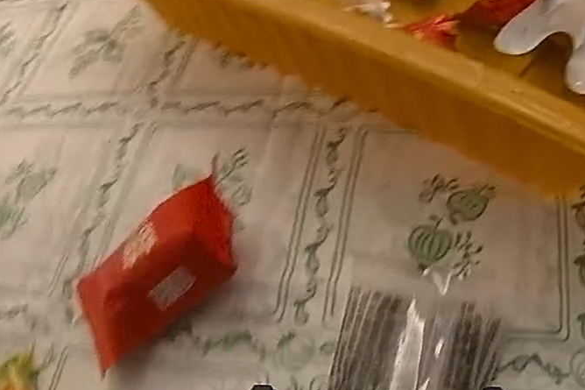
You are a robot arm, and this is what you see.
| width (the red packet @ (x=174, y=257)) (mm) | 29 |
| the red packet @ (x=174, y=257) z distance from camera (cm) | 18 |
